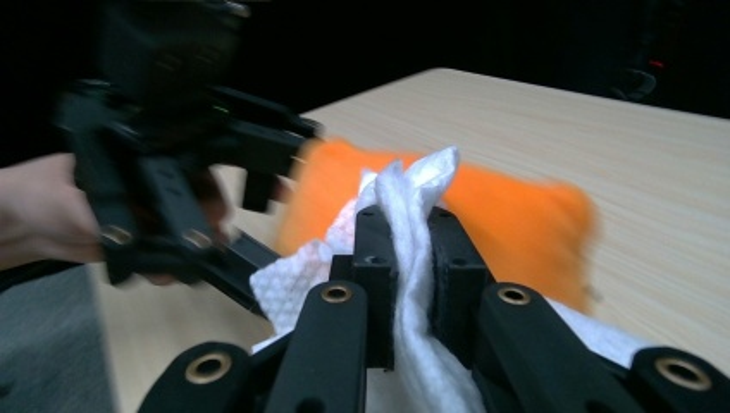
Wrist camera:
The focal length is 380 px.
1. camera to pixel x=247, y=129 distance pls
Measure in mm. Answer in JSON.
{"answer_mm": 177}
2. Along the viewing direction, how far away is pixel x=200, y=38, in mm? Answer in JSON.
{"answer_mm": 155}
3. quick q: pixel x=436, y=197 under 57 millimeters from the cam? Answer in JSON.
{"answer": false}
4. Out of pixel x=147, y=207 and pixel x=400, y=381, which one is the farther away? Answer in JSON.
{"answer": "pixel x=147, y=207"}
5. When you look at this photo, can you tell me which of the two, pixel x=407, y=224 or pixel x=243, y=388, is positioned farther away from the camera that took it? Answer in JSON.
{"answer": "pixel x=407, y=224"}
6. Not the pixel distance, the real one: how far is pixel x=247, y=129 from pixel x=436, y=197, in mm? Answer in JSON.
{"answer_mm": 111}
